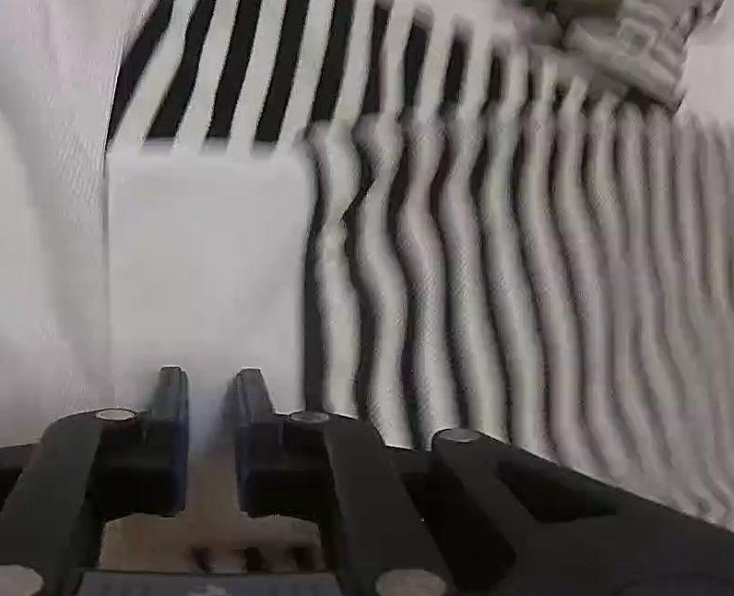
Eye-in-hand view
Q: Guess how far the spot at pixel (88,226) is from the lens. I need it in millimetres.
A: Maybe 177 mm.
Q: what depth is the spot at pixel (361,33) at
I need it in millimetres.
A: Roughly 237 mm.
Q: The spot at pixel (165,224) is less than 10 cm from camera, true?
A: No.
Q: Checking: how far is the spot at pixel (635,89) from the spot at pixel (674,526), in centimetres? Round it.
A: The distance is about 27 cm.
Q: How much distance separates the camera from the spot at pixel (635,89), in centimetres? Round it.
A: Roughly 29 cm.
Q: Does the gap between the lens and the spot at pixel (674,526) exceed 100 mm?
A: No.
